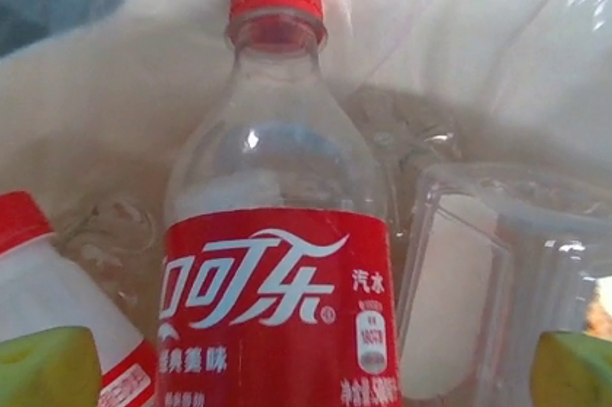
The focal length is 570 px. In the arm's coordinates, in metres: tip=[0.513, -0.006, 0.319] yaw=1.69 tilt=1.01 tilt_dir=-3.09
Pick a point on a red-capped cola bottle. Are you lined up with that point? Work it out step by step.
Red-capped cola bottle: pixel (276, 299)
Spot straight below the gripper: (298, 385)
Error right in the image ≈ -0.005 m
Error up in the image ≈ 0.017 m
Image right, in the arm's axes = (cos(yaw), sin(yaw)) = (cos(1.69), sin(1.69)) = (-0.119, 0.993)
Image up, in the arm's axes = (-sin(yaw), cos(yaw)) = (-0.993, -0.119)
Move = error right × image right + error up × image up = -0.005 × (-0.119, 0.993) + 0.017 × (-0.993, -0.119) = (-0.016, -0.007) m
New position = tip + move = (0.513, -0.006) + (-0.016, -0.007) = (0.497, -0.013) m
Length of the move = √((-0.016)² + (-0.007)²) = 0.017 m
Lined up (within 0.02 m)? 0.017 < 0.02, so yes
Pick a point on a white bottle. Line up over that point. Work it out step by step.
White bottle: pixel (28, 285)
Spot straight below the gripper: (298, 385)
Error right in the image ≈ -0.077 m
Error up in the image ≈ 0.032 m
Image right, in the arm's axes = (cos(yaw), sin(yaw)) = (cos(1.69), sin(1.69)) = (-0.119, 0.993)
Image up, in the arm's axes = (-sin(yaw), cos(yaw)) = (-0.993, -0.119)
Move = error right × image right + error up × image up = -0.077 × (-0.119, 0.993) + 0.032 × (-0.993, -0.119) = (-0.023, -0.080) m
New position = tip + move = (0.513, -0.006) + (-0.023, -0.080) = (0.490, -0.086) m
Length of the move = √((-0.023)² + (-0.080)²) = 0.083 m
Lined up already (within 0.02 m)? 0.083 ≥ 0.02, so no
